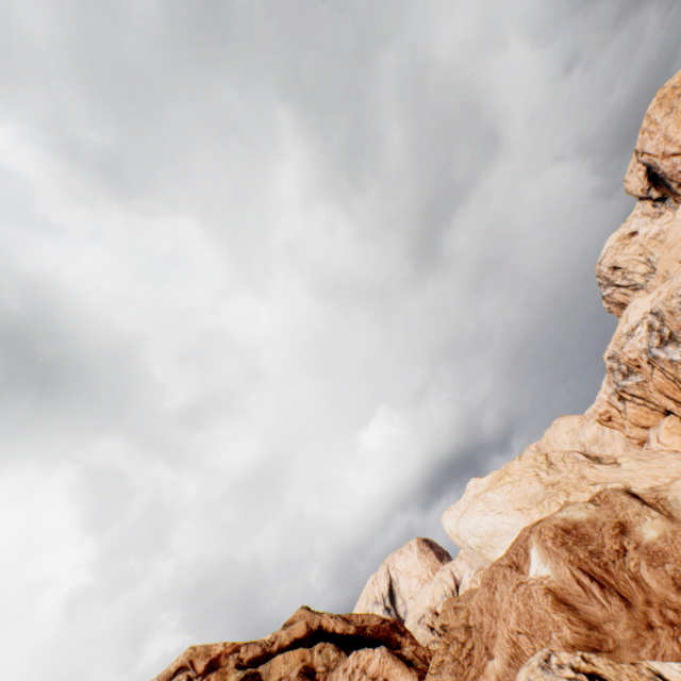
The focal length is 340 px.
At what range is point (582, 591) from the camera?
17.3 metres

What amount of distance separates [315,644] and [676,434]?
49.7 meters

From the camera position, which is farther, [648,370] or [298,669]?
[648,370]

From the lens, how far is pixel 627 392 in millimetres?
48688

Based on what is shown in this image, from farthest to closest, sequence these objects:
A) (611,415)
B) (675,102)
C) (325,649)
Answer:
(675,102) > (611,415) > (325,649)

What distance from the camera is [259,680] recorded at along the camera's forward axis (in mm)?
25719

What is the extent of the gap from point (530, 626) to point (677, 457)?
19.5 m

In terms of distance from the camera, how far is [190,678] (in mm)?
25266

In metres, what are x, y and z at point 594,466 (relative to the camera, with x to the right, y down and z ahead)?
(21.31, 10.59, 28.59)

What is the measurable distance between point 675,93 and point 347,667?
103 metres

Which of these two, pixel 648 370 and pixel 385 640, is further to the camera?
pixel 648 370

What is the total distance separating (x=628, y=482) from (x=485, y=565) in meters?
15.0

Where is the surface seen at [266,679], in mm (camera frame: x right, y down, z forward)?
(-5616, 25738, 25859)

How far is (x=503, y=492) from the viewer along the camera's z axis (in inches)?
1250

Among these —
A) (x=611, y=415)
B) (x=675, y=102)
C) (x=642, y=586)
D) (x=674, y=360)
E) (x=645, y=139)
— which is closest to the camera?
(x=642, y=586)

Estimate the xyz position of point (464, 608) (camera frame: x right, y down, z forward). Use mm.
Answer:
(8664, 18703, 23797)

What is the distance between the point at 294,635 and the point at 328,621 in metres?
3.38

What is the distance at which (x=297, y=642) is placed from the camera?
28.9 metres

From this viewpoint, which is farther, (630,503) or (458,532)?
(458,532)

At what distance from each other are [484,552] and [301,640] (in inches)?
695

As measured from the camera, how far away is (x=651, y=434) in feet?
156

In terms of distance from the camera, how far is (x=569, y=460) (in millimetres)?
29625

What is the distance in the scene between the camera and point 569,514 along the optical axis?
2084 centimetres
